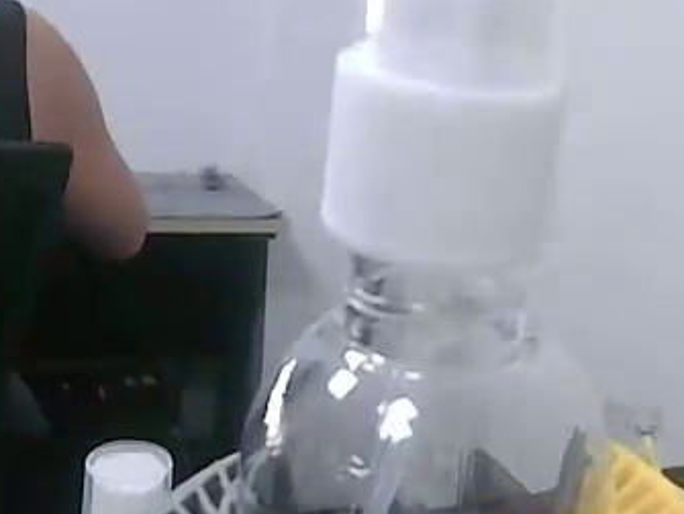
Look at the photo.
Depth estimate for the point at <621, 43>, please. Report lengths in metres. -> 1.080 m
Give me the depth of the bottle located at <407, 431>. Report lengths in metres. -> 0.097 m
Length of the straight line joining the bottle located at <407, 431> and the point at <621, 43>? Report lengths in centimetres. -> 106.8 cm
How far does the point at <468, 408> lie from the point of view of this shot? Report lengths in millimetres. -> 98 mm
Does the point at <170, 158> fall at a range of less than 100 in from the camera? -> yep
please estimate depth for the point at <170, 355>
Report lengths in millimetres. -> 1650 mm
